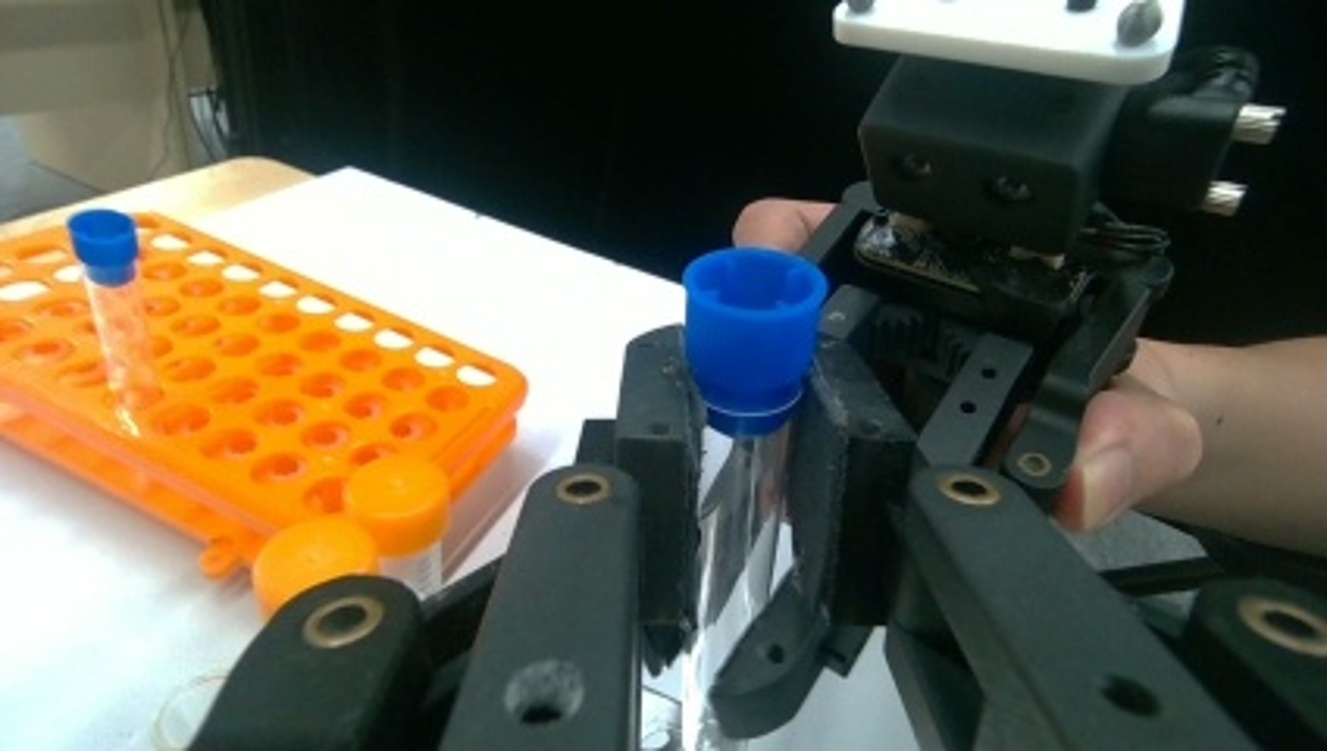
On a mirror-reversed display of this view, which side of the blue-capped tube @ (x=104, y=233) would the blue cap @ (x=758, y=289) show up on, right or left?
Left.
Seen through the front of a slide of this image, which side holds the blue-capped tube, right or left?
Left.
If the true camera distance of the blue-capped tube were mistakenly recorded as the distance of the blue cap @ (x=758, y=289), would the recorded value for the blue cap @ (x=758, y=289) be too low or too high?
Too high.
Would the blue cap @ (x=758, y=289) need a longer hook than the blue-capped tube to pull it in to the camera?
No.
